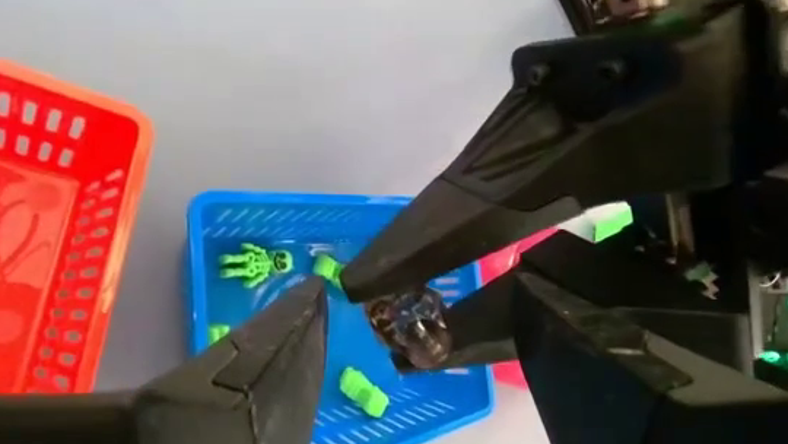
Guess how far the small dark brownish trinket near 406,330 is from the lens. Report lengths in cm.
10.5 centimeters.

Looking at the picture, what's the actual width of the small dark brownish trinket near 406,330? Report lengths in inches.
0.6 inches.

